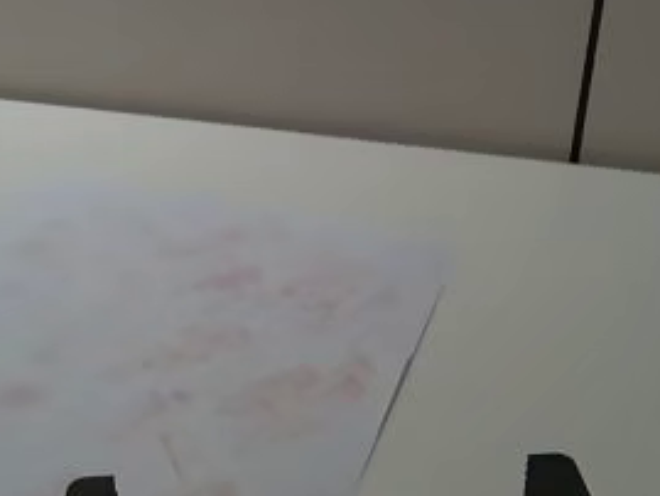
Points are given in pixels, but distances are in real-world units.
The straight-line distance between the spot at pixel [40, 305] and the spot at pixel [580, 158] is 10.7 inches.
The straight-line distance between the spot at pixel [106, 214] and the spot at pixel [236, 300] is 3.6 inches.
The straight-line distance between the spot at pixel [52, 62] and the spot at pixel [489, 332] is 11.8 inches.
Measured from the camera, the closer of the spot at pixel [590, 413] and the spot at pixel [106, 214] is the spot at pixel [590, 413].
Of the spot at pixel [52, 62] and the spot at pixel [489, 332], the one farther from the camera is the spot at pixel [52, 62].
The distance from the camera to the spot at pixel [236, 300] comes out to 15.2 inches.
